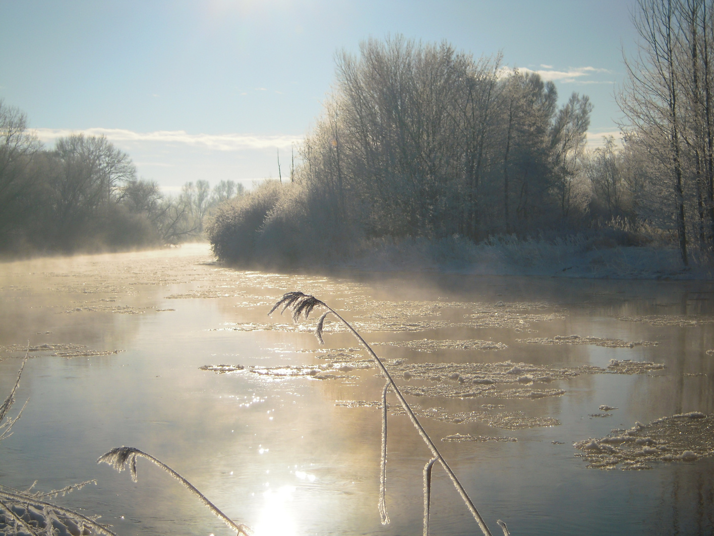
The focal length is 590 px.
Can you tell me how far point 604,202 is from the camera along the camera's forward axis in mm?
36469

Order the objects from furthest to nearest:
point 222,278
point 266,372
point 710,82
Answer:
point 222,278 → point 710,82 → point 266,372

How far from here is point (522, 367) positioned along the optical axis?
737 cm

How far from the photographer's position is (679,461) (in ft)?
14.5

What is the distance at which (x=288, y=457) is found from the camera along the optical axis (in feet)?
15.1

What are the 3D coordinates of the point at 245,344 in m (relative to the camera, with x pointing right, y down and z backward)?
(-1.79, 1.22, -9.38)

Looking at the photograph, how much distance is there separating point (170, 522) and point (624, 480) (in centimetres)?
309

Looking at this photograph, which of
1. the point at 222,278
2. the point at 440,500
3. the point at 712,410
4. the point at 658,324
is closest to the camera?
the point at 440,500

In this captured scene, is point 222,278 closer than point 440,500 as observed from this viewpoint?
No

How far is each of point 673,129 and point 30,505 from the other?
1968 cm

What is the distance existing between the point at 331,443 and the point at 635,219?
2964 centimetres

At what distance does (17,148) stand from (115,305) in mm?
30757

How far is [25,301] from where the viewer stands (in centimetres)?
1501

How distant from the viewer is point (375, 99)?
2852cm

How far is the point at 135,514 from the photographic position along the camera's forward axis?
12.2ft

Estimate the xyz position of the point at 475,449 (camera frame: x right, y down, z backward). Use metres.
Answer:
(0.95, 1.46, -4.71)

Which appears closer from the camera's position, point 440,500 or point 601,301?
point 440,500

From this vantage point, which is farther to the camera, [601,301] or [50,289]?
[50,289]

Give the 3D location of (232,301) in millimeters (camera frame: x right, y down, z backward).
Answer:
(-3246, 862, -15312)

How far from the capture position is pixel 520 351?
841 centimetres

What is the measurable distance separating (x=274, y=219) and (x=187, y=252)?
1067 inches

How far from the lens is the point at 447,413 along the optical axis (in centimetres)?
566

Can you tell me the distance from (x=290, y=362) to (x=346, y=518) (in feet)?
14.7
